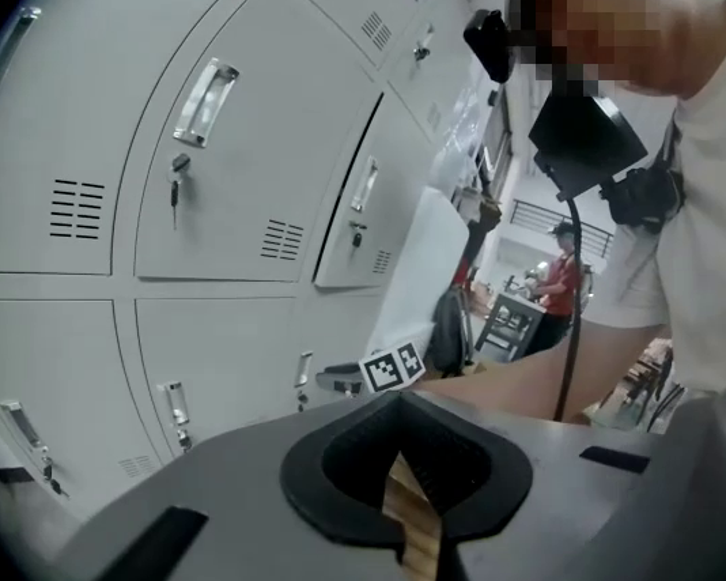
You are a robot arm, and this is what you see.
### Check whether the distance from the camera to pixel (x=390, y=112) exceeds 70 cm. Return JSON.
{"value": false}

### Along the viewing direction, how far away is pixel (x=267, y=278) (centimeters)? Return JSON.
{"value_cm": 34.3}

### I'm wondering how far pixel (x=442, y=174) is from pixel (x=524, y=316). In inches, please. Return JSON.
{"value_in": 61.6}

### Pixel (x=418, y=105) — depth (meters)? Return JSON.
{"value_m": 0.399}

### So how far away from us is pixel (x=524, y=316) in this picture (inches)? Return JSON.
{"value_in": 58.2}

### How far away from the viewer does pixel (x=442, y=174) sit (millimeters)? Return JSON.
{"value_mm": 621}

